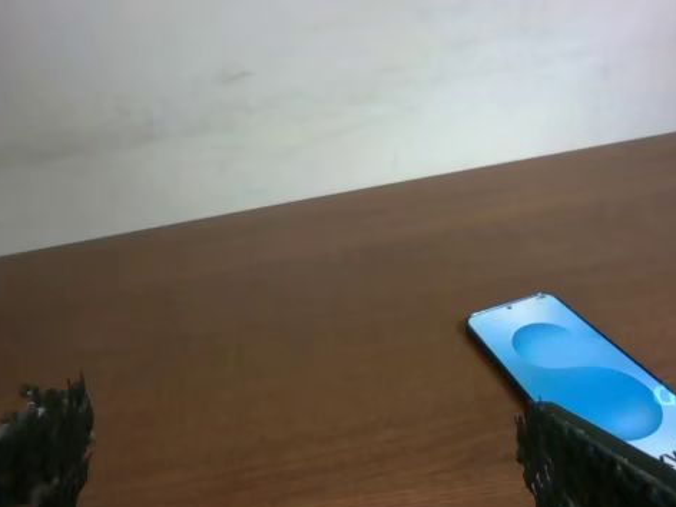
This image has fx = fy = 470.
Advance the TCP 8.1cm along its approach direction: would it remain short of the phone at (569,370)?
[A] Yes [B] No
[A]
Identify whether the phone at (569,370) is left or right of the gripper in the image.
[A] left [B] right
[B]
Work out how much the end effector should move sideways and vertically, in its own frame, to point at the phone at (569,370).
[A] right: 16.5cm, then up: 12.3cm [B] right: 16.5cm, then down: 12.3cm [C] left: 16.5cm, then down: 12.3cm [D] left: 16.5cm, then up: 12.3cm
[B]
